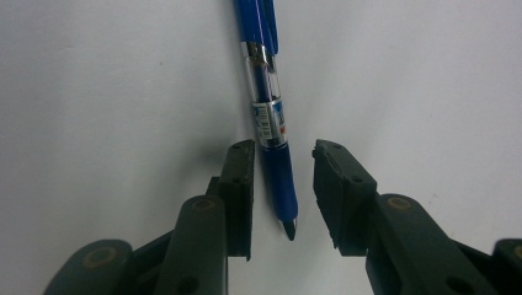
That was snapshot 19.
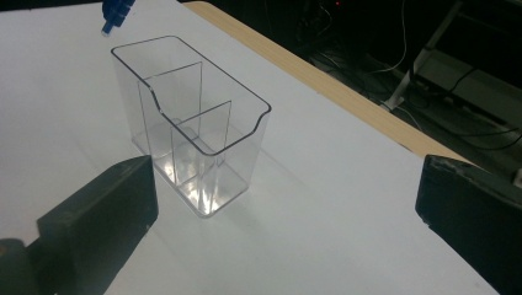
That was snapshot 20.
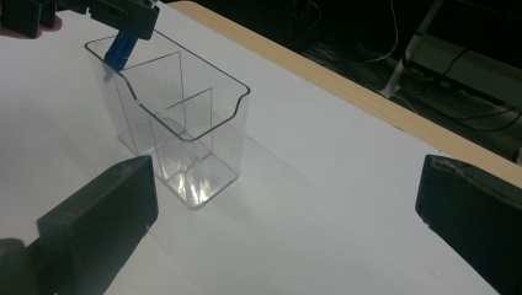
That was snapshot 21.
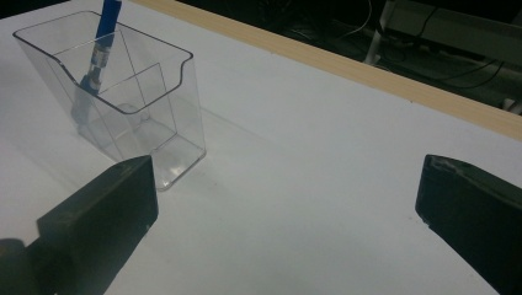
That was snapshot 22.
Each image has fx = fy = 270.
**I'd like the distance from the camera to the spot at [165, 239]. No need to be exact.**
19 centimeters.

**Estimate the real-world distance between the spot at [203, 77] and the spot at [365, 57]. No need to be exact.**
155 centimeters.

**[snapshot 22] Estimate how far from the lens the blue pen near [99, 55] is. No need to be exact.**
21 centimeters.

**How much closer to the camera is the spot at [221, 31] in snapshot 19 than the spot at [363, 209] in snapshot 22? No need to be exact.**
12 centimeters.

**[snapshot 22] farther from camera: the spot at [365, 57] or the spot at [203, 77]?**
The spot at [365, 57].

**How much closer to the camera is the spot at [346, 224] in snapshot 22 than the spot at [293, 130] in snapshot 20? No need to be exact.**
13 centimeters.

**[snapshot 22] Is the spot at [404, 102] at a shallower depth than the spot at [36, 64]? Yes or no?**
No.

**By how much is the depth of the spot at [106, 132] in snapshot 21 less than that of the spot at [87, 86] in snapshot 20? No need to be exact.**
4 centimeters.

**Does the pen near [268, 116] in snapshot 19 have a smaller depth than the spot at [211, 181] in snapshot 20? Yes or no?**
Yes.

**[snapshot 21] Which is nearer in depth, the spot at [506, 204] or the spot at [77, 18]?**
The spot at [506, 204].

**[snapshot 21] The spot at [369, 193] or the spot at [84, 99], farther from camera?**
The spot at [84, 99].

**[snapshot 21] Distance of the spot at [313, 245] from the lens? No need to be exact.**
22 centimeters.

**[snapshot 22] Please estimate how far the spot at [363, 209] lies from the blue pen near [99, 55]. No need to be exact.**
25 centimeters.

